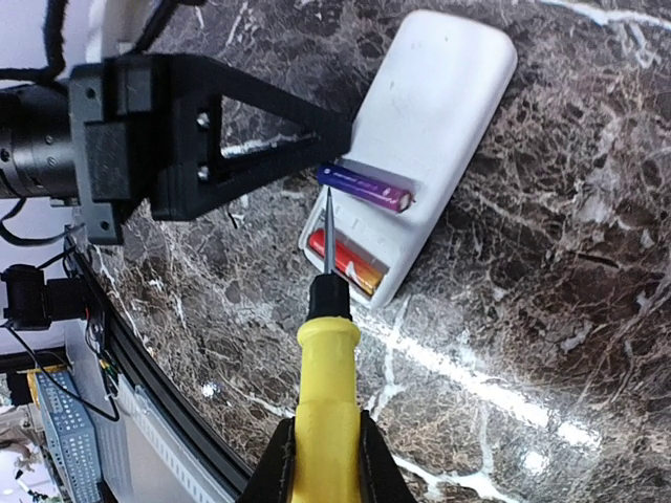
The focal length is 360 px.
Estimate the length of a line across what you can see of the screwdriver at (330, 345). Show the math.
True size ≈ 1.6 cm
Endpoints: (301, 345), (355, 345)
Apparent size = 355 − 301 = 54 px
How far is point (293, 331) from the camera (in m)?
0.204
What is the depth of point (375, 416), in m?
0.171
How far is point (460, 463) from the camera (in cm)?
14.3
